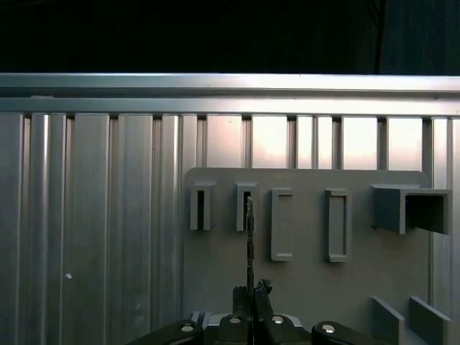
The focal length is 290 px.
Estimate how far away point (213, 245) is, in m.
0.243
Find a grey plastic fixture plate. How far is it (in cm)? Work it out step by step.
Position in the image: (334, 266)
Endpoints: (184, 242), (428, 259)
Size in pixels = √((428 − 184)² + (259 − 242)²) = 245 px
Actual size ≈ 20.8 cm
Distance = focal length × actual size ÷ size in pixels = 290 × 20.8 ÷ 245 = 24.6 cm
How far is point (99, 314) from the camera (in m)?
0.250
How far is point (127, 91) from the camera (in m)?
0.252
